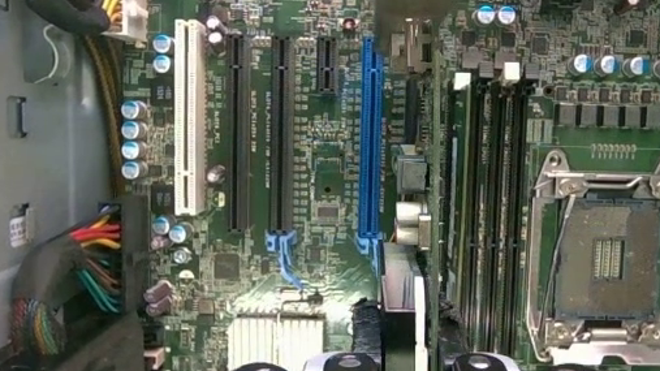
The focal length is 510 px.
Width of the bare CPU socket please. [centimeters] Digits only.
4.9
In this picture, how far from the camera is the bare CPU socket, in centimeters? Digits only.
24.5
